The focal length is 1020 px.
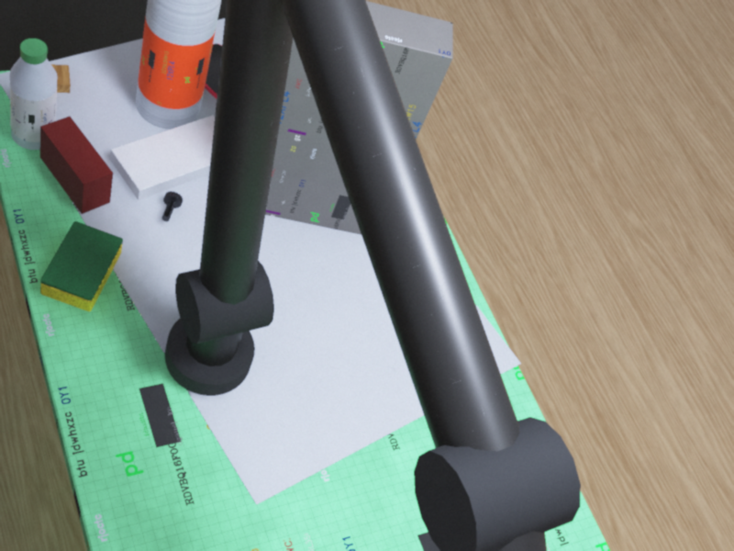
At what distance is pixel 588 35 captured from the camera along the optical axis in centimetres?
276.8

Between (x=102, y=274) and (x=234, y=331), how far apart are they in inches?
8.19

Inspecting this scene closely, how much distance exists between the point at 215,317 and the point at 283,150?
275 mm

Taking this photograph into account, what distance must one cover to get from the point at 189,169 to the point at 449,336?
73.1 centimetres

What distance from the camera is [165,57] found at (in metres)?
1.28

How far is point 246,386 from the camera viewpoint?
1197mm

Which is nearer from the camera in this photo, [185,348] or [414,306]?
[414,306]

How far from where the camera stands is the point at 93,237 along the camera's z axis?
1.22m

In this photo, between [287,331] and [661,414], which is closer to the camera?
[287,331]

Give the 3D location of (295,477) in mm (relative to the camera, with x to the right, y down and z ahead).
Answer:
(-80, 228, 1148)

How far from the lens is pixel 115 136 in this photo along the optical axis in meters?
1.35

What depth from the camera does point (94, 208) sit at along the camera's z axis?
1.28 m

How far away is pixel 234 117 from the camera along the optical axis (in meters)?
0.90

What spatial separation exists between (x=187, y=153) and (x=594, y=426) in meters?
1.09

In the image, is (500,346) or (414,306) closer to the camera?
(414,306)

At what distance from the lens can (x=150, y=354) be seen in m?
1.19

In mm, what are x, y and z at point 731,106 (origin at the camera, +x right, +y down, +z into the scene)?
(987, -458, 2759)
